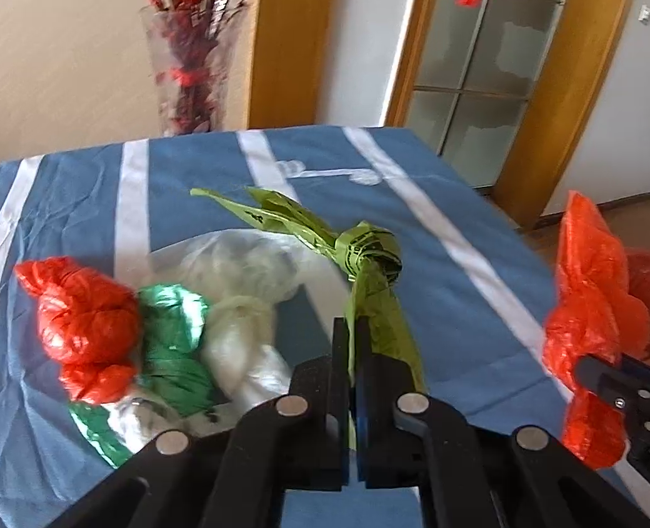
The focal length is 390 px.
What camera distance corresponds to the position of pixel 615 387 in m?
0.143

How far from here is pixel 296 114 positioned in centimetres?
83.1

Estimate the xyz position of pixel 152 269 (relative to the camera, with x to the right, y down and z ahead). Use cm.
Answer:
(-12.3, 0.5, 25.5)

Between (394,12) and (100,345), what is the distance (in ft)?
2.884

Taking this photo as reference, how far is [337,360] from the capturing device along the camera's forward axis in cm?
9.7

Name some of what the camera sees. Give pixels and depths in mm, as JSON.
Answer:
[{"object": "green bag", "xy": [171, 334], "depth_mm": 189}, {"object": "olive-green bag", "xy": [384, 309], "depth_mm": 140}, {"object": "small red-orange bag", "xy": [87, 322], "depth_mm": 163}, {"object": "whitish bag", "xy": [246, 278], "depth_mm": 250}, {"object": "counter", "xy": [227, 178], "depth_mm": 350}]

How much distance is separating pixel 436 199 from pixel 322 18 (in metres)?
0.548

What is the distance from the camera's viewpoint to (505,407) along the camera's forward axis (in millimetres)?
214

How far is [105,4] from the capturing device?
1.667 ft

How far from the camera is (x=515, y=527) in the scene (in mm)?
54

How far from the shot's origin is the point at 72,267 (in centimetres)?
20.9

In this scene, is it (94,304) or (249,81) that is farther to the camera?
(249,81)

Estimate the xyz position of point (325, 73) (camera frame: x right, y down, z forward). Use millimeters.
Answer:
(-4, -432, 799)

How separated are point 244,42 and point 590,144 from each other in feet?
5.245

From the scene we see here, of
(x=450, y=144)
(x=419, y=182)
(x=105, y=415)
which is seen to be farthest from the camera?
(x=450, y=144)

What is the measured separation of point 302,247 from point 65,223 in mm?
208

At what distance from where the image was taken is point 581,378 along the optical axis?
6.51 inches

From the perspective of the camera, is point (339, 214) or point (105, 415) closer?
point (105, 415)
